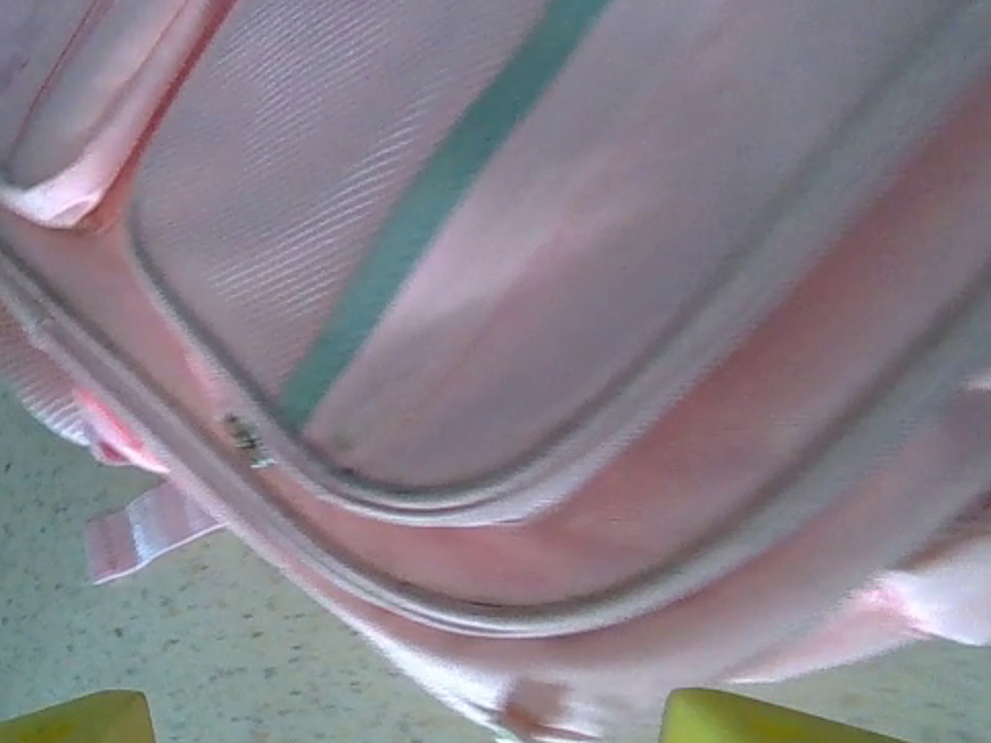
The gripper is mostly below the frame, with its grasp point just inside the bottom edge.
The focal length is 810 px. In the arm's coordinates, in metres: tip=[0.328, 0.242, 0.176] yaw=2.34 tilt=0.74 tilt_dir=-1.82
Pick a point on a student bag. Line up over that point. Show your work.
Student bag: pixel (556, 282)
Where the gripper would land: (572, 655)
Offset right in the picture ≈ 0.007 m
Offset up in the picture ≈ 0.069 m
Picture right, in the arm's axes = (cos(yaw), sin(yaw)) = (cos(2.34), sin(2.34)) = (-0.696, 0.718)
Picture up, in the arm's axes = (-sin(yaw), cos(yaw)) = (-0.718, -0.696)
Move = offset right × picture right + offset up × picture up = 0.007 × (-0.696, 0.718) + 0.069 × (-0.718, -0.696) = (-0.054, -0.043) m
Target = tip + move = (0.328, 0.242) + (-0.054, -0.043) = (0.274, 0.199) m
Length of the move = √((-0.054)² + (-0.043)²) = 0.069 m
Already lined up (within 0.02 m)? 0.069 ≥ 0.02, so no
